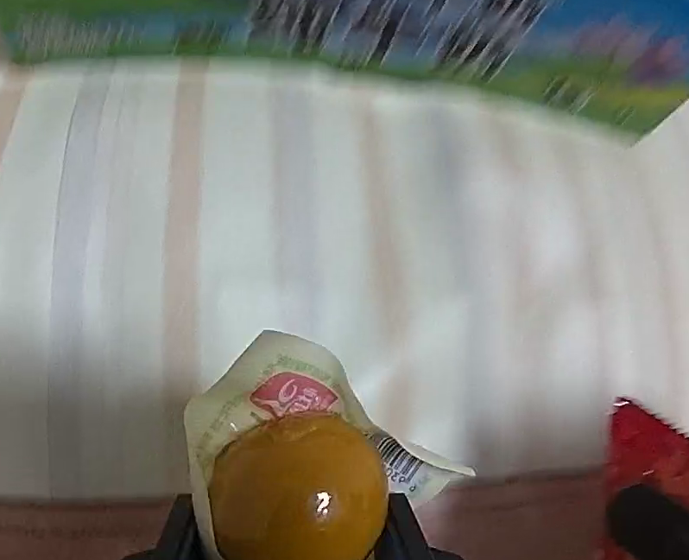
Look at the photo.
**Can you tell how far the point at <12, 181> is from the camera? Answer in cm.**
Roughly 17.3cm.

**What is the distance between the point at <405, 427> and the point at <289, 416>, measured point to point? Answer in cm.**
Roughly 9.8cm.

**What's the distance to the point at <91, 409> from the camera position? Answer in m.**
Roughly 0.160m.

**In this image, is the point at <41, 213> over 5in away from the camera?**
Yes.

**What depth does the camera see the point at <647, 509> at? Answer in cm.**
Roughly 10.7cm.

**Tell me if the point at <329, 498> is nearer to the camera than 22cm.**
Yes.

